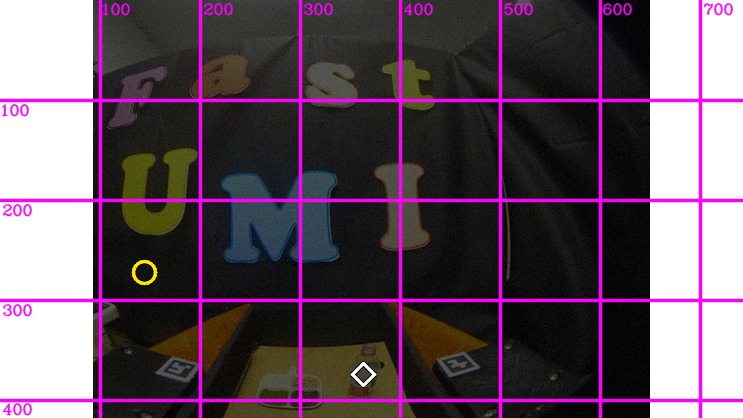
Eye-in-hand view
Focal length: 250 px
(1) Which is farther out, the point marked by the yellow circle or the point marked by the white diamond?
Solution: the point marked by the yellow circle
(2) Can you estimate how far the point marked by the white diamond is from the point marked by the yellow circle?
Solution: about 768 mm
